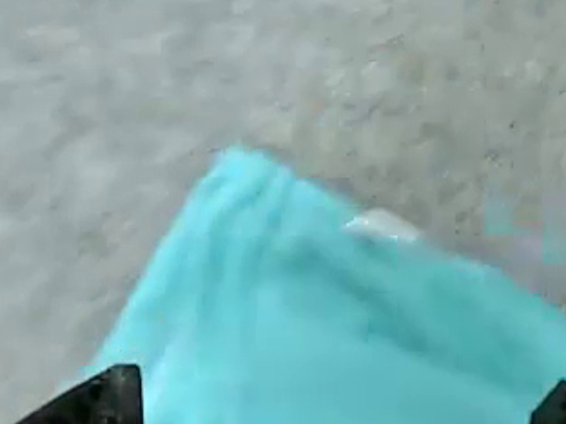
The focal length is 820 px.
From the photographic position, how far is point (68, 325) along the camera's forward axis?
0.670 feet

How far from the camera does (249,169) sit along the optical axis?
0.215m

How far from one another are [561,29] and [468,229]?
2.55 inches

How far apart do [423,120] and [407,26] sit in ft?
0.087

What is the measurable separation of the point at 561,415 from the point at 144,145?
13.0 centimetres

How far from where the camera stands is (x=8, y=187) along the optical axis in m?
0.203

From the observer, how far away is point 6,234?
202 mm

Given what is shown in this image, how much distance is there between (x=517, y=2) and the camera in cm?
25.0

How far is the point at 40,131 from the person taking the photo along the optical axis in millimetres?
207

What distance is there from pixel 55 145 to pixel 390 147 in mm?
92

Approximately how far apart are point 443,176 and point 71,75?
0.106 meters

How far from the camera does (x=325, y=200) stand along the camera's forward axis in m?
0.213

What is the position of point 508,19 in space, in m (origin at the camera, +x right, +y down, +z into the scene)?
(0.063, -0.054, 0.249)

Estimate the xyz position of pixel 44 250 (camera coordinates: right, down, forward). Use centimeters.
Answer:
(-6.0, 1.0, 20.4)

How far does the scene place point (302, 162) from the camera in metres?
0.227

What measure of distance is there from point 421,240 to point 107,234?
87 mm

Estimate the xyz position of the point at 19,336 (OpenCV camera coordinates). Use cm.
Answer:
(-6.6, 3.1, 20.0)

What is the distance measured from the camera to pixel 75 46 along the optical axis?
0.211 m
